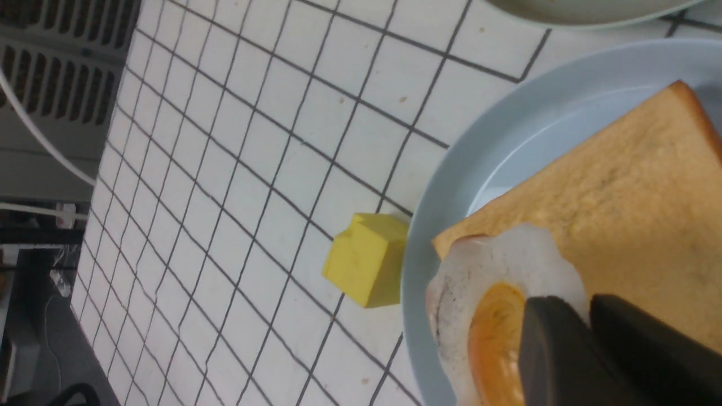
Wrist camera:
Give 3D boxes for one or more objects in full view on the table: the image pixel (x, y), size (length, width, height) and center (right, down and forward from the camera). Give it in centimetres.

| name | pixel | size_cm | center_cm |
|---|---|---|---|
| yellow block | [364, 260] | [4.0, 3.2, 3.5] | [1.0, 2.7, 26.3] |

